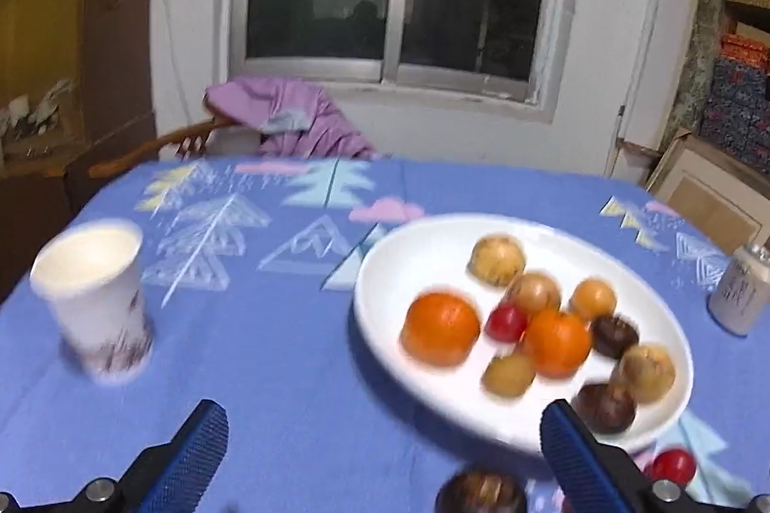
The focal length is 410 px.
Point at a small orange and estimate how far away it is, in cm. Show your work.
Position in the image: (443, 328)
Edge pixels: (429, 364), (453, 294)
Apparent span = √((453 - 429)² + (364 - 294)²) = 74 px
Real span ≈ 4.5 cm
Distance = focal length · real span / apparent span = 410 · 4.5 / 74 = 24.9 cm
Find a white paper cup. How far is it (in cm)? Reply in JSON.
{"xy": [85, 271], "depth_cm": 21.7}
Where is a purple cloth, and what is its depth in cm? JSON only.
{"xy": [297, 119], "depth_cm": 96.4}
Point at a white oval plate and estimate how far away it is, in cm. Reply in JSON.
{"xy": [428, 253], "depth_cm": 34.5}
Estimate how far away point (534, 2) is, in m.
1.141
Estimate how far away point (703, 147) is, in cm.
108.6
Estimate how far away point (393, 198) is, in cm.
46.0
